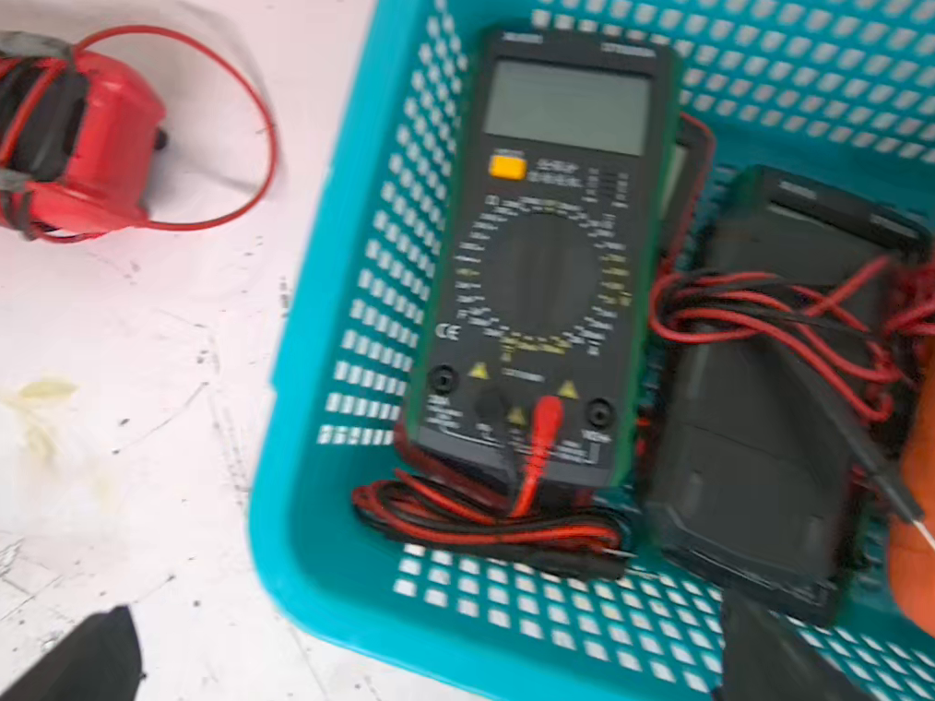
Panning which way, left or right, would carry the black multimeter at (x=767, y=419) out of view before it ever reaches the centre? Answer: Left.
Which side of the black multimeter at (x=767, y=419) do I nudge, left or right, so it ends up farther from the middle of the image? Answer: Left.
If the image gets a direction arrow showing which way the green-edged multimeter at (x=546, y=265) must move to reach the gripper, does it point right or left? Answer: Left.
To separate the green-edged multimeter at (x=546, y=265) from the gripper, is it good advice to move the green-edged multimeter at (x=546, y=265) toward the camera image's left? Answer: No.
